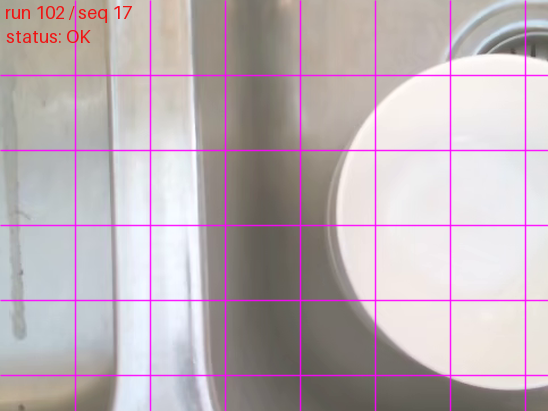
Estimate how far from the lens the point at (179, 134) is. Approx. 0.226 m
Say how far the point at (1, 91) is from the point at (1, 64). Approx. 0.016 m
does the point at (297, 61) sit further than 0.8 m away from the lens No
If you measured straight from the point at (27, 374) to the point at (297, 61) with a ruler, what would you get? Approx. 0.239 m
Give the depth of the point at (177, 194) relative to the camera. Approx. 0.226 m
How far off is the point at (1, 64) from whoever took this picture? Approx. 0.409 m
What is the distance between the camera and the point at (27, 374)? Approx. 0.404 m
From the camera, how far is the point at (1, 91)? Approx. 0.409 m
